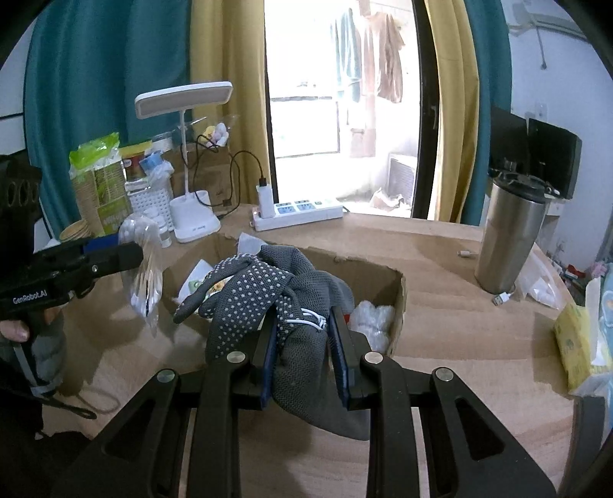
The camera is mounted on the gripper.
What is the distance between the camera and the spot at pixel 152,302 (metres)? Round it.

0.15

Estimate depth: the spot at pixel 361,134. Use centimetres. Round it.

220

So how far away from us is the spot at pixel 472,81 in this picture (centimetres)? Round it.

57

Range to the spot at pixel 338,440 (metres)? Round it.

0.15

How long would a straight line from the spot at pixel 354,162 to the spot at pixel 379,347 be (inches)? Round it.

97

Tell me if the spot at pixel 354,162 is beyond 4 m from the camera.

no

